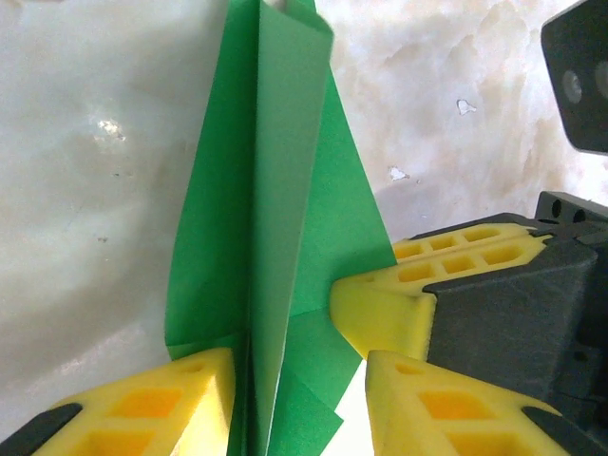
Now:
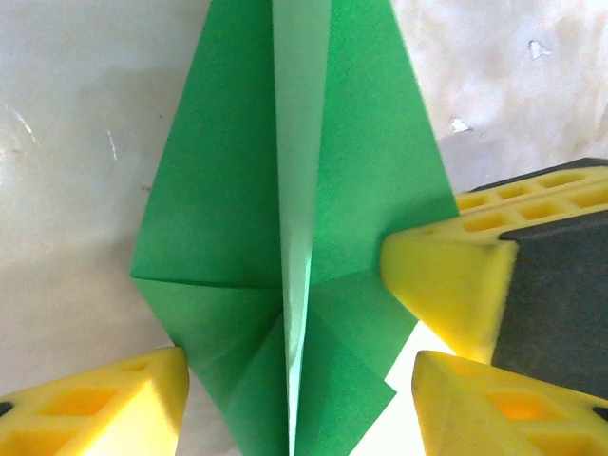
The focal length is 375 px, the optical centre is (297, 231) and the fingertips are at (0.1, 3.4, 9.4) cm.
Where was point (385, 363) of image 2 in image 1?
[334, 395]
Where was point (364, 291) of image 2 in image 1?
[316, 329]
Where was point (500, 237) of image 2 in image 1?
[423, 289]
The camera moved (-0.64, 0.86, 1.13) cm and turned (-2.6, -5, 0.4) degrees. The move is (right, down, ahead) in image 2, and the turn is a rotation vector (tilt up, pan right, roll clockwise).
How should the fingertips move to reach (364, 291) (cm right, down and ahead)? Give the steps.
Match in image 1: (316, 329)
Lens distortion: small
Without the rotation = (316, 329) rotated by (2.6, 5, -0.4) degrees = (349, 311)
Shift in y = 311 - 291 = 20 px
Pixels from centre = 311 - 231 = 80 px
Depth = (focal length * move down - pixels from centre * move ahead) / shift = (375 * 0.86 - 80 * 1.13) / 20 = (322.5 - 90.4) / 20 = 232.1 / 20 = 11.6 cm
Right of the camera = (x - centre x) * depth / focal length = (364 - 297) * 11.6 / 375 = 2.1 cm
Down from the camera = (y - centre y) * depth / focal length = (291 - 231) * 11.6 / 375 = 1.9 cm
From the fingertips = (right, down, depth) - fingertips = (2.1, 1.9, 11.6) - (0.1, 3.4, 9.4) = (2.0, -1.5, 2.2) cm
Would closing now pinch that exact spot? no
